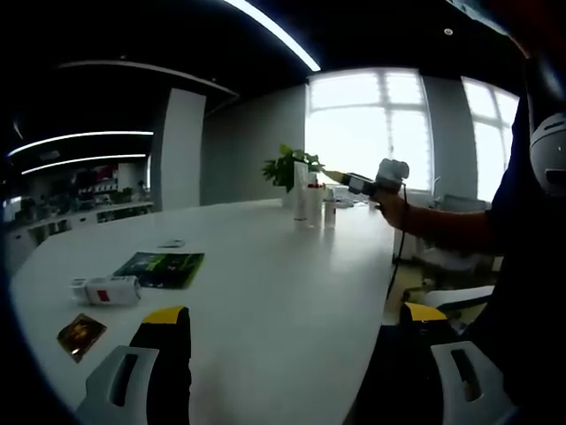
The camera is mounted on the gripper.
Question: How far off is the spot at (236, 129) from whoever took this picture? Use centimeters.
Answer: 294.6 cm.

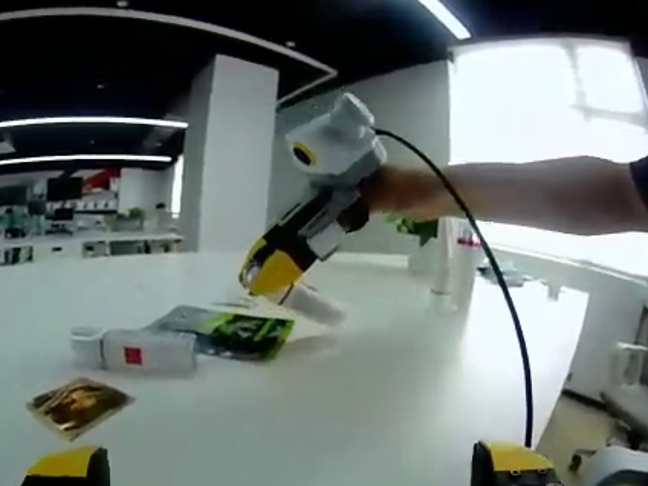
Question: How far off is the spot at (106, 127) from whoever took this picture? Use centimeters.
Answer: 419.0 cm.

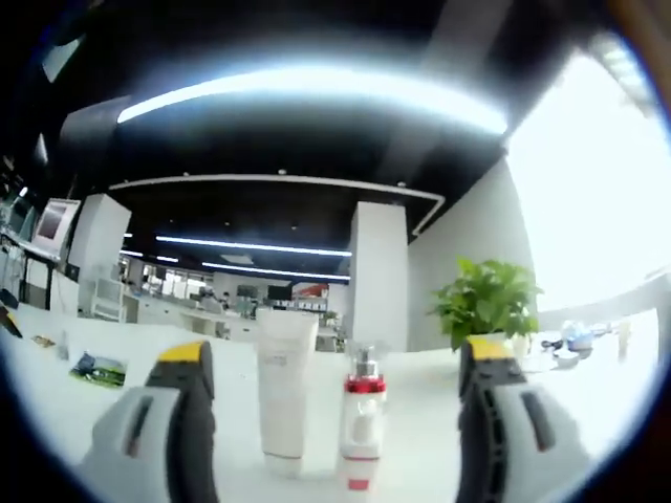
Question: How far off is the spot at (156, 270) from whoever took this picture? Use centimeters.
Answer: 423.4 cm.

